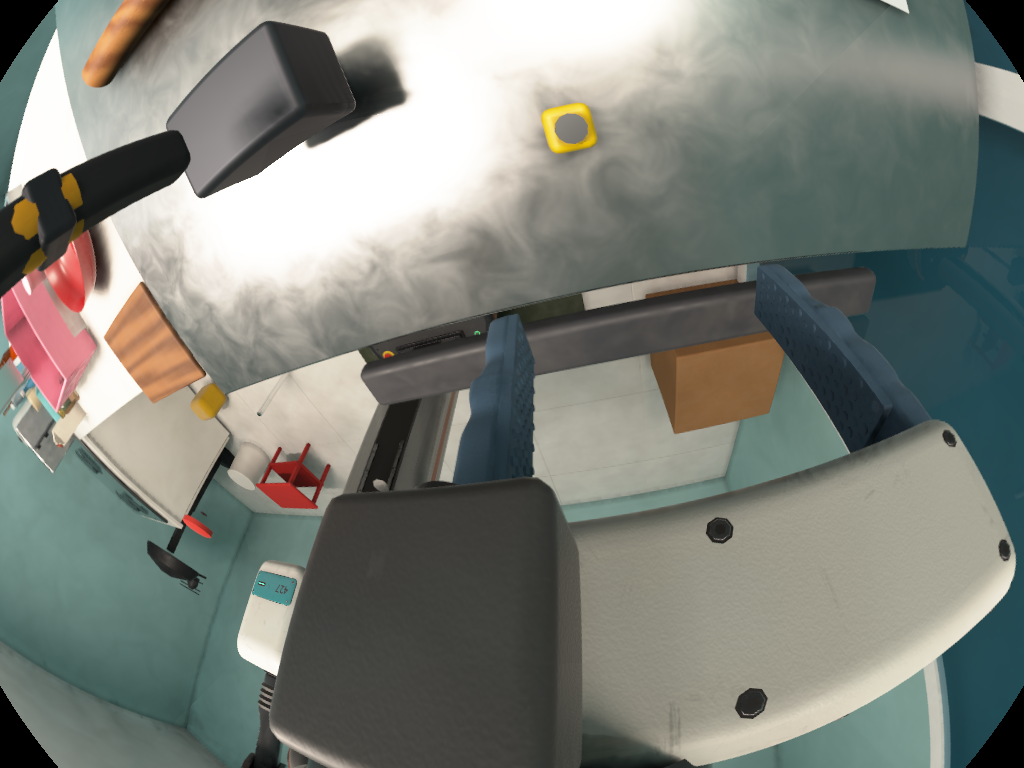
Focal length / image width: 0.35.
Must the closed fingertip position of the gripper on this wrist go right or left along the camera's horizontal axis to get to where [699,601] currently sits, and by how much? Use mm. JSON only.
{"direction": "right", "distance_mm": 19}

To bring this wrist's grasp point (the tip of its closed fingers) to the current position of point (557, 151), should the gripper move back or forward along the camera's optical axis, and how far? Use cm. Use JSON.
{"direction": "forward", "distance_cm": 9.2}

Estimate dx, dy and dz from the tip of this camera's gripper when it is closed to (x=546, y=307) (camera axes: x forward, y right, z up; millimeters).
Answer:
(1255, 130, 284)

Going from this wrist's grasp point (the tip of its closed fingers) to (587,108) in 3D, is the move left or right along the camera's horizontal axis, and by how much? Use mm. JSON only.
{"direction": "right", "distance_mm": 49}

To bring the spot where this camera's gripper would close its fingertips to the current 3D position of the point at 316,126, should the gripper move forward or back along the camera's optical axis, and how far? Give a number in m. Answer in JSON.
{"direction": "forward", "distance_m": 0.044}

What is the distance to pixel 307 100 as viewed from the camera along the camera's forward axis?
5.41 inches

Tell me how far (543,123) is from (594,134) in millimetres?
38

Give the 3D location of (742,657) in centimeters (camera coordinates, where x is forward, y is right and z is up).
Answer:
(2.9, 2.9, -3.4)

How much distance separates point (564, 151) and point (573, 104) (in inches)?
1.52

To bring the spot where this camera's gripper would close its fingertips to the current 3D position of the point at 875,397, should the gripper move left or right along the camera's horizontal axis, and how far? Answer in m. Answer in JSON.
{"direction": "right", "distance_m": 0.082}

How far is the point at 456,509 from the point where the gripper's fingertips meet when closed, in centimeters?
10.5

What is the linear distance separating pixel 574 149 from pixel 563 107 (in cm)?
3.4

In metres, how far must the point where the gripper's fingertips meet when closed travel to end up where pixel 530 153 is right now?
0.21

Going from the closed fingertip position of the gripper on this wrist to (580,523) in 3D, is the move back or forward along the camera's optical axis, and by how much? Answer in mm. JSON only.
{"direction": "back", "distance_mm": 81}

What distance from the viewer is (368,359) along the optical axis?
5.314 ft

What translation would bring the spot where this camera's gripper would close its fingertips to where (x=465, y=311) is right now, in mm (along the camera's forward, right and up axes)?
(228, -54, 57)

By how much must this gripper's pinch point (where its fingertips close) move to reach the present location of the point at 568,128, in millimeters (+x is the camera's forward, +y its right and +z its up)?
(71, 34, 162)

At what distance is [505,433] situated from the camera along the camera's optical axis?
0.09 metres

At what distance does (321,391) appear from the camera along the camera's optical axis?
1.81 meters

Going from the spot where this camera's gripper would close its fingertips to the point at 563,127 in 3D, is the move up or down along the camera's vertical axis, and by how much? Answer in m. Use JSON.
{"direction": "up", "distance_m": 0.163}
